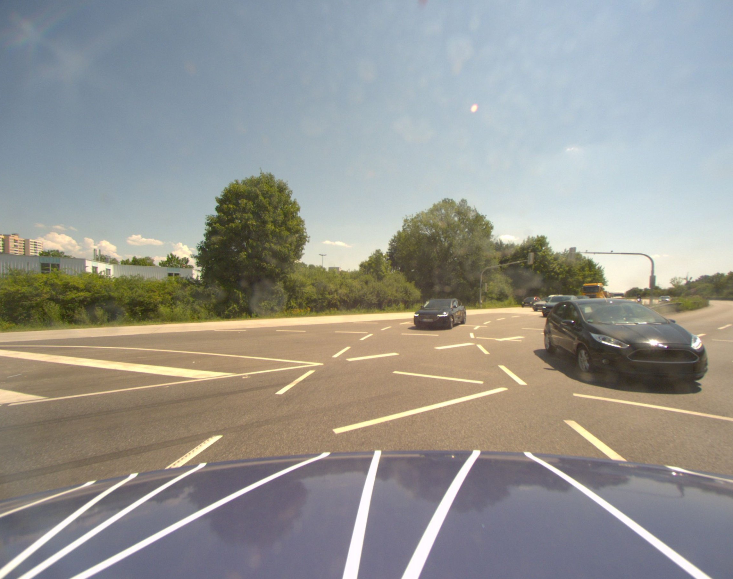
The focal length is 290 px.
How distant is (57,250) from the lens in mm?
72132

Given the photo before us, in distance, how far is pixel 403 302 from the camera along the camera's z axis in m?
34.5

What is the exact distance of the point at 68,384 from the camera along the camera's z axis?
6.24 meters

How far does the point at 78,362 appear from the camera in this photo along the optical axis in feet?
27.3

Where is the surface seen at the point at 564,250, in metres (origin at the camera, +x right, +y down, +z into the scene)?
(41.91, -8.13, 60.24)

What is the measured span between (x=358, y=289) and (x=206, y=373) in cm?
2465

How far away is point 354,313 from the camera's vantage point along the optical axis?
27590mm

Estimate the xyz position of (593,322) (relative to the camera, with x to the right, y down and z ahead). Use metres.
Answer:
(5.74, 0.85, 7.07)

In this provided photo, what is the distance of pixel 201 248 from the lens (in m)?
27.6

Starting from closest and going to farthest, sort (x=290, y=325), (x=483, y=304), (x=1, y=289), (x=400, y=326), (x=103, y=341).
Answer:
1. (x=103, y=341)
2. (x=400, y=326)
3. (x=290, y=325)
4. (x=1, y=289)
5. (x=483, y=304)

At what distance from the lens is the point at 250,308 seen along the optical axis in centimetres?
2518

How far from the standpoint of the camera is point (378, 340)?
11.1m

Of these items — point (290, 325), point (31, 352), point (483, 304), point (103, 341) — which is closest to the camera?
point (31, 352)

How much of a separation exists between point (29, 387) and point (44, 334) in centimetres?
1328

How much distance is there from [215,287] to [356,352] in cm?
2029

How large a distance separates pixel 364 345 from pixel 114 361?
7155 millimetres

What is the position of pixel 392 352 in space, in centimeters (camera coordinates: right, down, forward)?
(82, 196, 885)

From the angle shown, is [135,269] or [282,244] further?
[135,269]

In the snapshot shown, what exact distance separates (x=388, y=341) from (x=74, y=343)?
1199cm

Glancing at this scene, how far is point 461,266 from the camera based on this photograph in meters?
40.2

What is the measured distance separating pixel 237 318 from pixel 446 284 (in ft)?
95.7

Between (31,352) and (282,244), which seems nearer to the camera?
(31,352)

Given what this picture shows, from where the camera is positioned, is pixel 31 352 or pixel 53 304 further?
pixel 53 304
